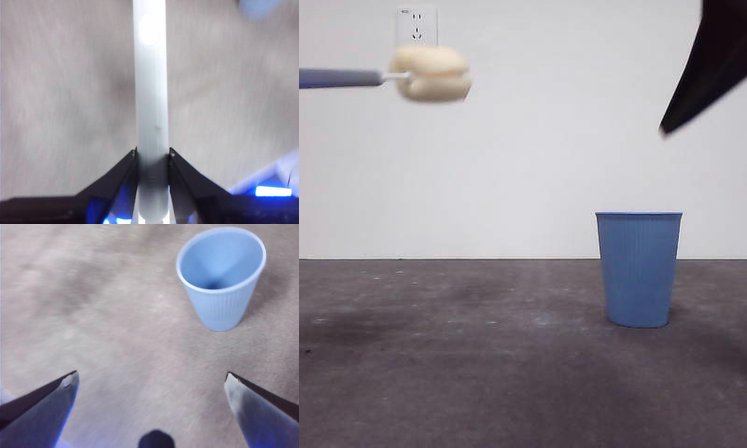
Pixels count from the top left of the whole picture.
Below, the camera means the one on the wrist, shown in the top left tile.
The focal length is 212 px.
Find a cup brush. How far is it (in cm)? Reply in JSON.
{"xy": [150, 93], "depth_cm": 11.2}
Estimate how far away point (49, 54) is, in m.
0.35
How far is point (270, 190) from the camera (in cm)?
29.6
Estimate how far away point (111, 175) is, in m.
0.10
